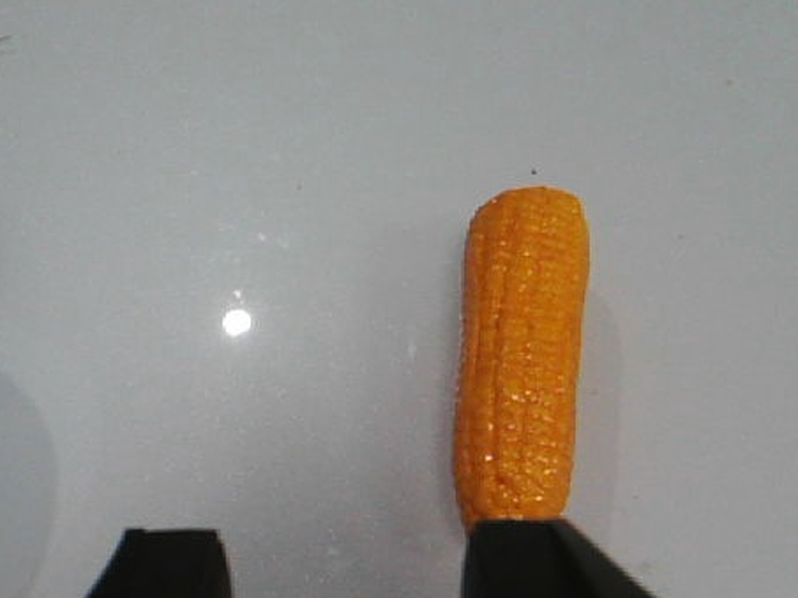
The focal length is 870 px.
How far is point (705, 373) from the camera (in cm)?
31.4
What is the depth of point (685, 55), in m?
0.385
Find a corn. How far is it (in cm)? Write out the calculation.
Position in the image: (526, 249)
Edge pixels: (461, 355), (577, 362)
Size in pixels = √((577 − 461)² + (362 − 355)²) = 116 px
Real size ≈ 3.7 cm
Distance = focal length × real size / size in pixels = 870 × 3.7 / 116 = 27.8 cm
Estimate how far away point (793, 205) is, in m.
0.342
